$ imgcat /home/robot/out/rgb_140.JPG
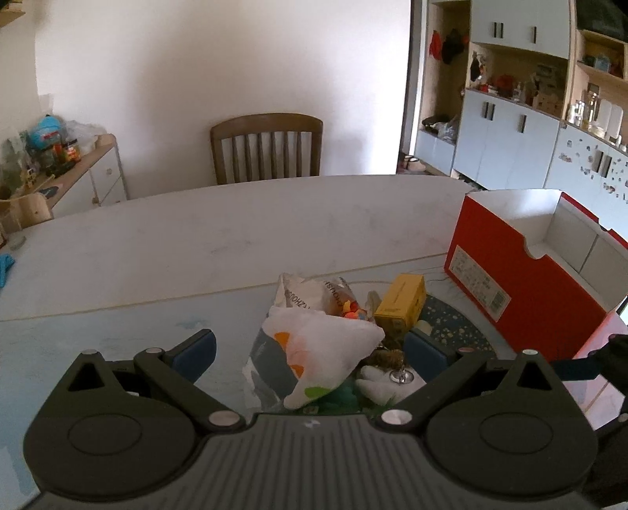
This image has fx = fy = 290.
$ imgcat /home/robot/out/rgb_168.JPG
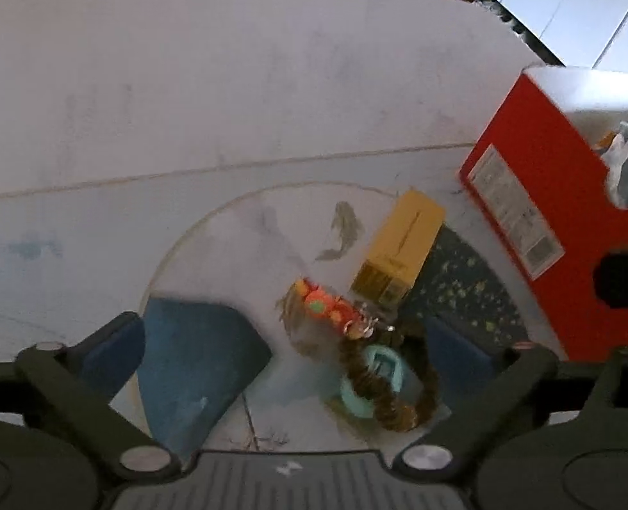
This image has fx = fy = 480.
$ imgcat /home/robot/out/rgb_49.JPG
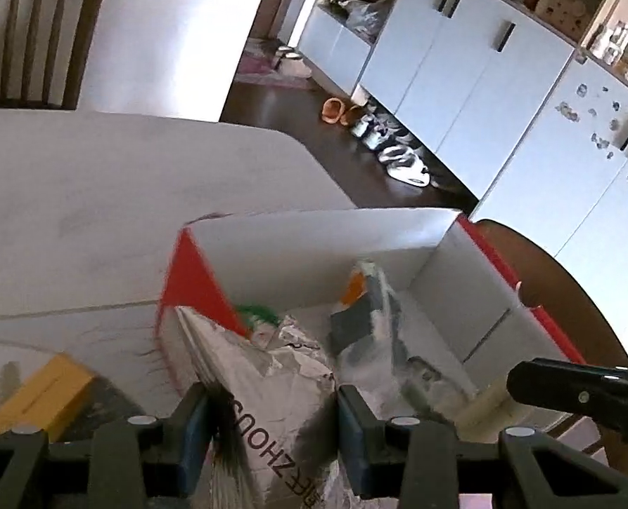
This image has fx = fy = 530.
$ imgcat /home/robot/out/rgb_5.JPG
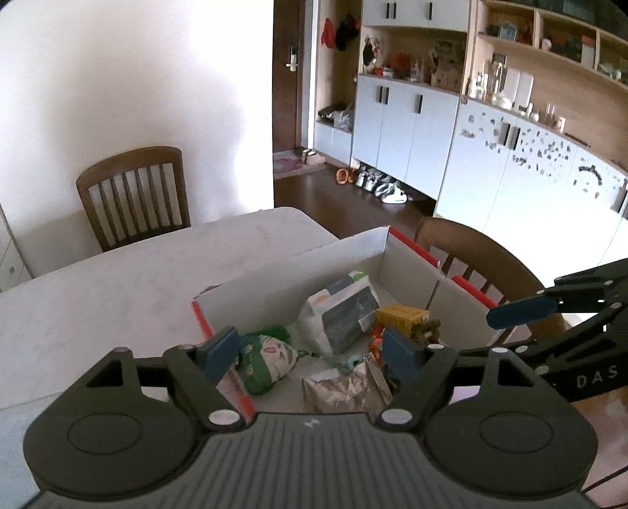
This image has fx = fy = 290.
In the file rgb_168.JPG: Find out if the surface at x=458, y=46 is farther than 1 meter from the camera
no
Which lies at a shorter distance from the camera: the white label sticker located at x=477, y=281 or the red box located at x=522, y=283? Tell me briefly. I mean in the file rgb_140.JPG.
The red box is in front.
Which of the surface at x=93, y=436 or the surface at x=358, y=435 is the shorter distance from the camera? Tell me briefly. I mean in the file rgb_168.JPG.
Pretty sure it's the surface at x=93, y=436.
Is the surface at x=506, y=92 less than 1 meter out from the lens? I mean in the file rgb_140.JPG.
no
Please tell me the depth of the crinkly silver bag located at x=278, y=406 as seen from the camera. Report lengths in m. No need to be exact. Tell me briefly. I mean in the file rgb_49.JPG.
Somewhere near 0.13 meters.
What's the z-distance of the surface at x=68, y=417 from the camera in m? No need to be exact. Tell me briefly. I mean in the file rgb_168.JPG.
Its depth is about 0.07 meters.
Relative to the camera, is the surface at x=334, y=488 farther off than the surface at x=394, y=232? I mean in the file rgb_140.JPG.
no
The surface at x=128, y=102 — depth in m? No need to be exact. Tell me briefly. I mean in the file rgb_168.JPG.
The depth is 0.32 meters.
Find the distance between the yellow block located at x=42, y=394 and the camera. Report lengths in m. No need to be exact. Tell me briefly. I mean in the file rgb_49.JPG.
Roughly 0.28 meters from the viewpoint.
